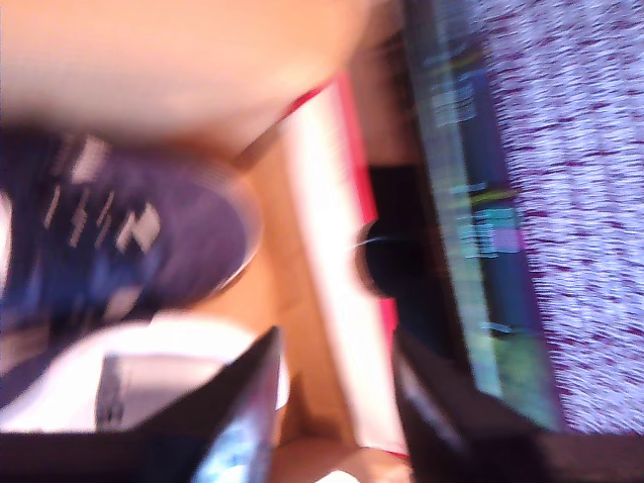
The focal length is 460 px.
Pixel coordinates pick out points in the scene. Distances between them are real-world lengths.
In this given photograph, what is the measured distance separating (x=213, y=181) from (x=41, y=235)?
97 mm

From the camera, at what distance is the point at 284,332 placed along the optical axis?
31.6cm

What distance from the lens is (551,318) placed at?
237mm

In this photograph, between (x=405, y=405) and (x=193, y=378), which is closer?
(x=405, y=405)

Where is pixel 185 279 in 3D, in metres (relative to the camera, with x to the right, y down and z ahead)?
(-0.073, 0.020, 0.248)

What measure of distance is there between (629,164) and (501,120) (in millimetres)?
67

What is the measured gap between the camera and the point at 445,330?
0.28 metres

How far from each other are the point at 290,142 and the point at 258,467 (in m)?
0.20

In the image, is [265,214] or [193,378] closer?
[193,378]

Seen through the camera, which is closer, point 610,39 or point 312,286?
point 610,39

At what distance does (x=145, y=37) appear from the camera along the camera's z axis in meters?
0.20

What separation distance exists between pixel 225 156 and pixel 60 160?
0.13m

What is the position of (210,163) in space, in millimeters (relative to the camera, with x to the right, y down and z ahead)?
(-74, -52, 308)

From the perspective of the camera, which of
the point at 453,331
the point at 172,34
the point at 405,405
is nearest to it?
the point at 405,405

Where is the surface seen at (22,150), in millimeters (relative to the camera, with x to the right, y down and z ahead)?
(-126, -39, 196)

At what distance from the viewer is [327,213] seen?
0.27m

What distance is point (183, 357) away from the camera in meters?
0.23

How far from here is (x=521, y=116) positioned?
24.2cm

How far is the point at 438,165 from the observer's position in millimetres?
280

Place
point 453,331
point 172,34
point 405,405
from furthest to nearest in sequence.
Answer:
1. point 453,331
2. point 172,34
3. point 405,405

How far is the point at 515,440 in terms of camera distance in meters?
0.06

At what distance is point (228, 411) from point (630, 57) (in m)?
0.23

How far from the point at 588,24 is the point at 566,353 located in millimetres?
161
